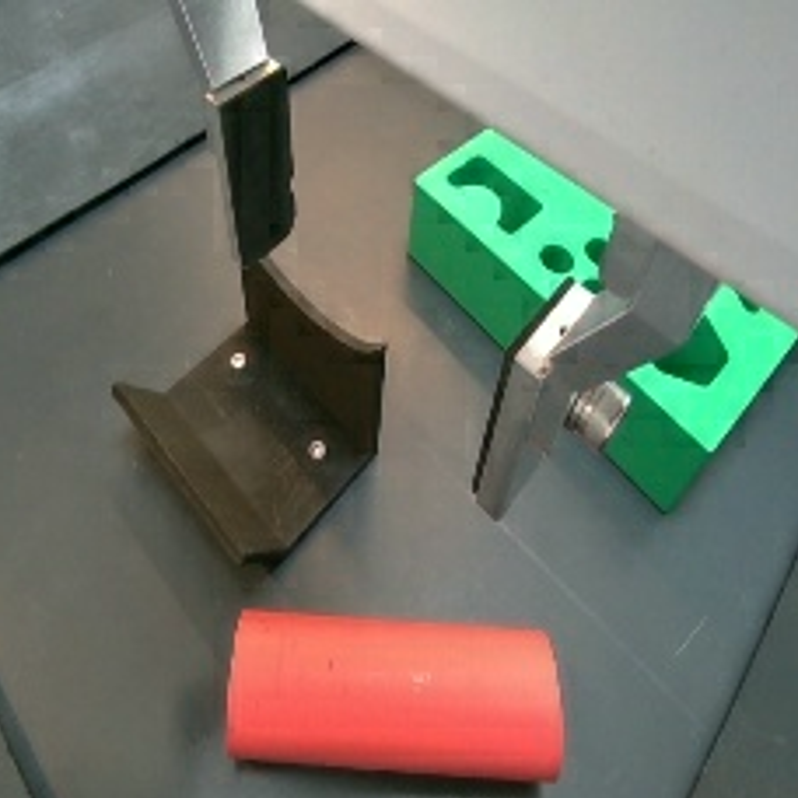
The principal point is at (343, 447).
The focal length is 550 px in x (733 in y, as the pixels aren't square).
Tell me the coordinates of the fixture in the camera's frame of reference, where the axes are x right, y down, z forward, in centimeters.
(-5.2, -1.4, 34.7)
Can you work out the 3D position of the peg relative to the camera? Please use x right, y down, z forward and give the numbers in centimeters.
(2.4, 8.3, 24.5)
